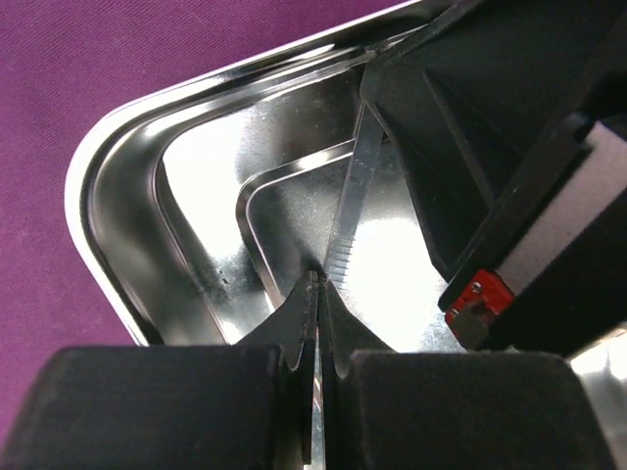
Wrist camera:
Depth-wise, of point (282, 306) and point (160, 176), the nearer is point (282, 306).
Along the camera's viewing axis, point (421, 164) is 106 mm out.
As far as I can tell, point (73, 314) is 147 mm from the camera.
In this photo, of point (132, 154) and point (237, 300), the more distant one is point (237, 300).
